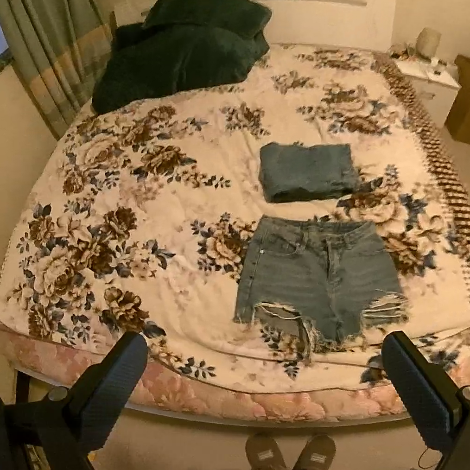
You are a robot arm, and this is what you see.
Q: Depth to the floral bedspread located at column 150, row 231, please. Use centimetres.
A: 79.7
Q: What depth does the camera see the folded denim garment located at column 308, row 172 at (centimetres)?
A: 83.3
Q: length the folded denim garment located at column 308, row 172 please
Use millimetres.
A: 312
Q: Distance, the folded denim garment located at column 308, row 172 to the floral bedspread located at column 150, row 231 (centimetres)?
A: 50.6
